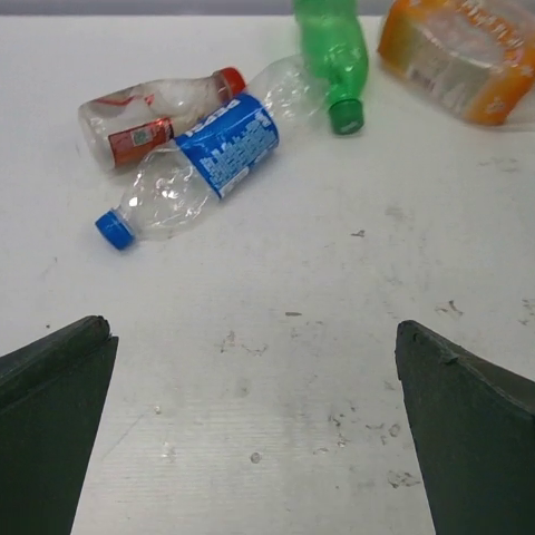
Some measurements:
the blue label at (211,156) longest dimension - 7.5 cm
width of the blue label at (211,156) - 5.3 cm
Distance (the red label at (139,142), the blue label at (211,156)) - 6.3 cm
